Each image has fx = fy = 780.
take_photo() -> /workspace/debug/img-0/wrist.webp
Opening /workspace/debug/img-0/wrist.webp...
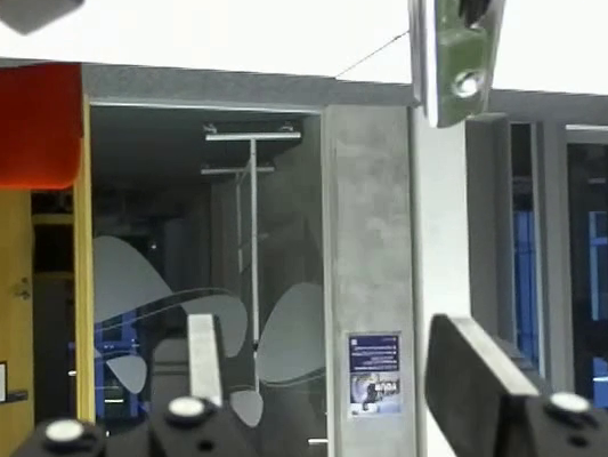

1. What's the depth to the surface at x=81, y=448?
0.1 metres
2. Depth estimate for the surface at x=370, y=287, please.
4.3 metres
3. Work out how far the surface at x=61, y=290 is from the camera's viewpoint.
4.6 metres
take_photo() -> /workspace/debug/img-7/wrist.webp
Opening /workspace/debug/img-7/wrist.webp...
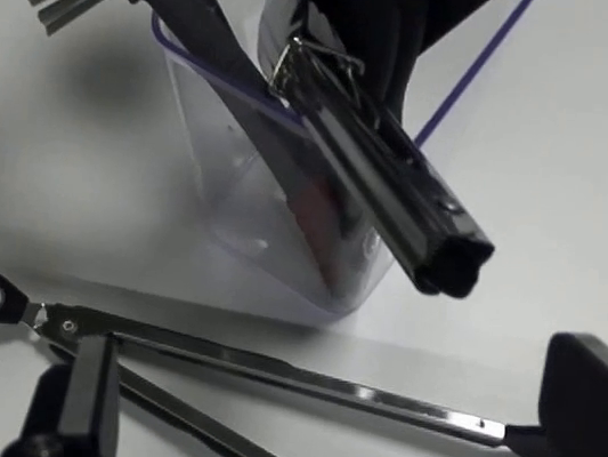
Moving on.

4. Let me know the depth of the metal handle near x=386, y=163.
0.2 metres
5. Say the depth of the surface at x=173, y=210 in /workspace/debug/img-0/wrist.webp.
4.8 metres
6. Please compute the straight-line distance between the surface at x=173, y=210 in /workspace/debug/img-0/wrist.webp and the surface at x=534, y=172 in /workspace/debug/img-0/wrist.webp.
2.2 metres
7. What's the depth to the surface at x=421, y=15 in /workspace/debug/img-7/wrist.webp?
0.3 metres
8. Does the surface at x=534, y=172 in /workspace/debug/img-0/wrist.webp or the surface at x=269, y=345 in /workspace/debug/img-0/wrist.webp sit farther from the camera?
The surface at x=534, y=172 in /workspace/debug/img-0/wrist.webp
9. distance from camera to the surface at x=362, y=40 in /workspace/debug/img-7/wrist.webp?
0.3 metres
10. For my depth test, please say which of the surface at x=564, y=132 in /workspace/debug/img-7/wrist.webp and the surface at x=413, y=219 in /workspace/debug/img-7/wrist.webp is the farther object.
The surface at x=564, y=132 in /workspace/debug/img-7/wrist.webp
